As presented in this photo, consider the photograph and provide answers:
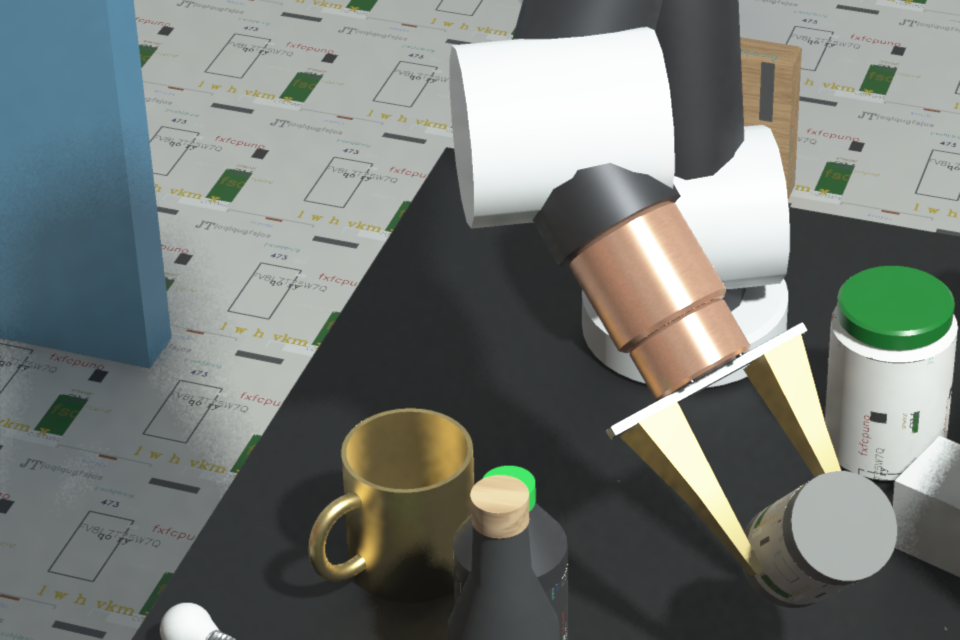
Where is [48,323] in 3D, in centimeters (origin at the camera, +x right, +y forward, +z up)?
(-49.1, 326.2, -0.4)

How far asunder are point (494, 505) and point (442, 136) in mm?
2181

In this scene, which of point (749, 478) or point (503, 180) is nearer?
point (503, 180)

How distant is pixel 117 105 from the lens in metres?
3.036

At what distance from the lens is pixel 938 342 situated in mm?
1772

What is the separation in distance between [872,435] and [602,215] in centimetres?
29.0

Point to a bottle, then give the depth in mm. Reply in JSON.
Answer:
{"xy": [821, 539], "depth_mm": 1564}

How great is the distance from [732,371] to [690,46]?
277 mm

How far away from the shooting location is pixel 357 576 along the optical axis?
5.774 ft

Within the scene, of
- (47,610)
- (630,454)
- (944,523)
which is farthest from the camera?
(47,610)

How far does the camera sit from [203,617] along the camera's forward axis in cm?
170.4

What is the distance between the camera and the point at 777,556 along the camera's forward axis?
1.589 meters

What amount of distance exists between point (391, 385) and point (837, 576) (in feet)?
1.479

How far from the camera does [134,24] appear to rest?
303.6 centimetres

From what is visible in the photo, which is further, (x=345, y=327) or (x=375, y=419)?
(x=345, y=327)

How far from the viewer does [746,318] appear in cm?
191.2

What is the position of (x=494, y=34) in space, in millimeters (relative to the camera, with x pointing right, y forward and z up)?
(19, 3815, 380)

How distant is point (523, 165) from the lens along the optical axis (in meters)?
1.612
